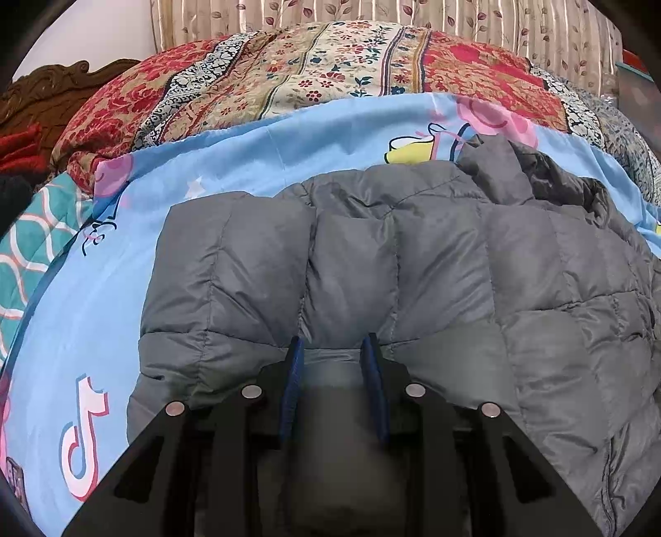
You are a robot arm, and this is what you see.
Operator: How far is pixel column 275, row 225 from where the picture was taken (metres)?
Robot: Pixel column 275, row 225 sits about 0.119 metres away.
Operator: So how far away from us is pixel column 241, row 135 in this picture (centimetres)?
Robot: Somewhere near 25.2 centimetres.
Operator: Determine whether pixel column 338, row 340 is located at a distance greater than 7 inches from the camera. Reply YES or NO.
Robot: NO
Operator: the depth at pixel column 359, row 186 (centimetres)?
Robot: That's 15.9 centimetres.
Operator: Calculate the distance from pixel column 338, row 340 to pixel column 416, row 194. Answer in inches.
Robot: roughly 3.9 inches
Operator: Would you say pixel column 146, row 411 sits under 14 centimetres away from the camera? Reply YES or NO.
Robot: YES
